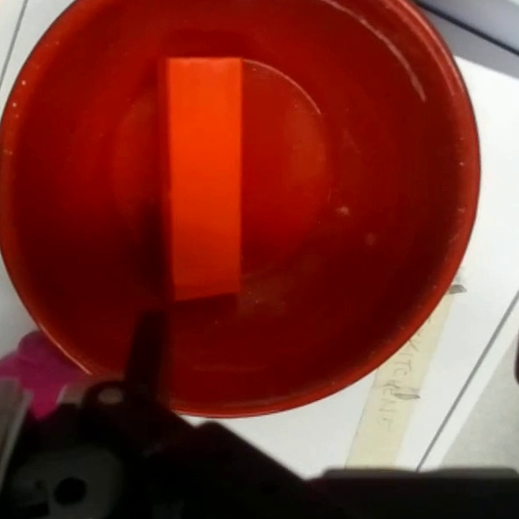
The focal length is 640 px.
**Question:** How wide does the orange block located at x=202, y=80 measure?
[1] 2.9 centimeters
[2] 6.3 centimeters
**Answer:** [1]

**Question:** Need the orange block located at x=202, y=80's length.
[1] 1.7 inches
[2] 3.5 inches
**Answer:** [2]

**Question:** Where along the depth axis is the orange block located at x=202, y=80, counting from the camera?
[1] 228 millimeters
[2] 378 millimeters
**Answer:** [1]

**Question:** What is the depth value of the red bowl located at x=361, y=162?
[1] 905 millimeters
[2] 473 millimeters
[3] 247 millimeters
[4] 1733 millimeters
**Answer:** [3]

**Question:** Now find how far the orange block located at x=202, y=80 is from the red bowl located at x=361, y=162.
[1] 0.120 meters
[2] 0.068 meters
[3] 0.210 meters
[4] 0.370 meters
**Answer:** [2]

